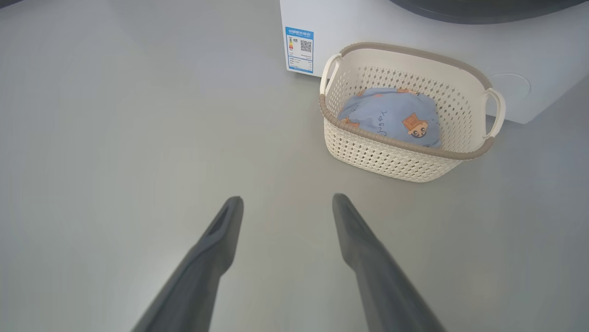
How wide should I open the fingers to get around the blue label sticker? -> approximately 2.5 inches
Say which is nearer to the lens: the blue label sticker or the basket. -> the basket
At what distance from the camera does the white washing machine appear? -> approximately 16.3 inches
